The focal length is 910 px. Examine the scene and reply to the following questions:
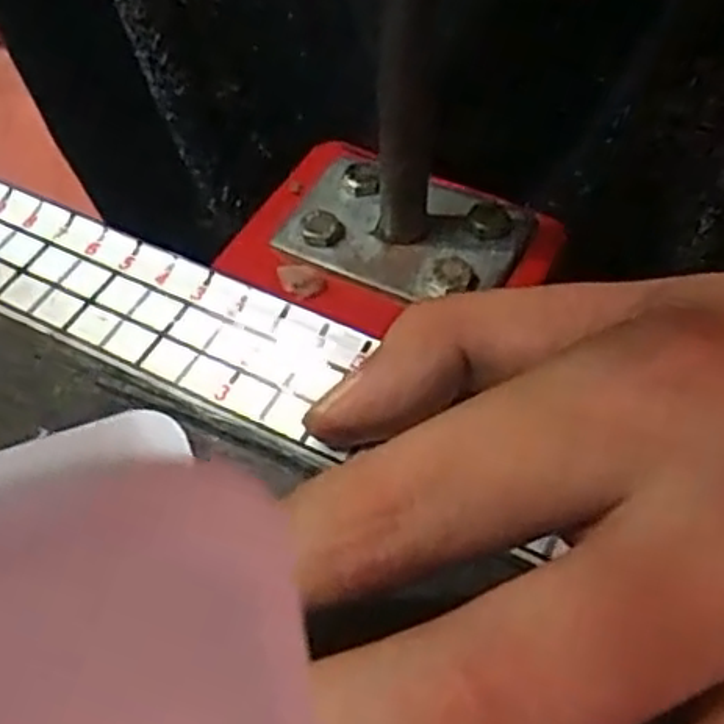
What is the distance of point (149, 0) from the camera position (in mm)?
247

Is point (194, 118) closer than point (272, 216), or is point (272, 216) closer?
point (272, 216)

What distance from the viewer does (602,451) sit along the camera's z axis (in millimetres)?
113

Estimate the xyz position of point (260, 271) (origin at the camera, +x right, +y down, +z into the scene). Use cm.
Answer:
(-2.7, -2.4, 23.7)

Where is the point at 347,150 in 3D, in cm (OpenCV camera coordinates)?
(-0.4, -5.9, 25.6)

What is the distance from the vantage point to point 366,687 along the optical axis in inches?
3.94

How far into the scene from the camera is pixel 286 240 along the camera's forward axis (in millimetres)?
237

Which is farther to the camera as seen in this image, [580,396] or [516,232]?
[516,232]

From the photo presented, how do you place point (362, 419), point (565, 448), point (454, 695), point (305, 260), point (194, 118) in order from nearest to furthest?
point (454, 695), point (565, 448), point (362, 419), point (305, 260), point (194, 118)

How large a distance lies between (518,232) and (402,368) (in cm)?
8.7

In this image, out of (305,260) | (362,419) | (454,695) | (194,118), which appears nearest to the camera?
(454,695)

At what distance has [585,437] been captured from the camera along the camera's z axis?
4.48 inches

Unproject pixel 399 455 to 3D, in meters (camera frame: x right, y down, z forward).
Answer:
(0.005, 0.012, 0.119)

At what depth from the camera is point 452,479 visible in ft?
0.373

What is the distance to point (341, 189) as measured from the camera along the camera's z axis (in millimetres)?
248

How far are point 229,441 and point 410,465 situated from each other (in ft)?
0.214

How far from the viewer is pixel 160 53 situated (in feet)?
0.849

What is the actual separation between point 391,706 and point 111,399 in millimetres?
104

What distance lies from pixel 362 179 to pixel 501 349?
9.9 cm

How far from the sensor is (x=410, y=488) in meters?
0.115

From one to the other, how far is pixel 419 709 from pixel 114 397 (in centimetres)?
10.7

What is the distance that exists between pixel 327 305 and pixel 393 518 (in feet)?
0.394

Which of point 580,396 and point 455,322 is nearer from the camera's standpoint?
point 580,396
